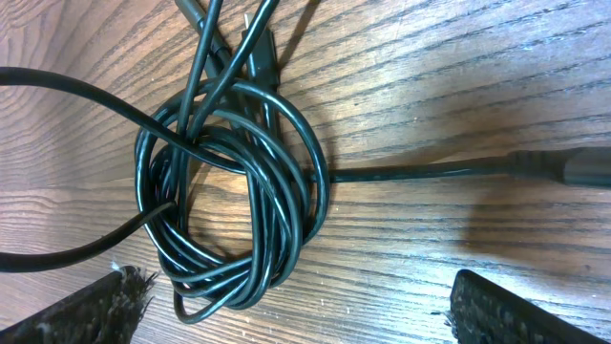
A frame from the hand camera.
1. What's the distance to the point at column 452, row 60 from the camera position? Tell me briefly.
10.0cm, roughly.
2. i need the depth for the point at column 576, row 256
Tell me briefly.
About 9.4cm from the camera.
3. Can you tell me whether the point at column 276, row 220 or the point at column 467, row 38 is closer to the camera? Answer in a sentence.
I'd say the point at column 467, row 38.
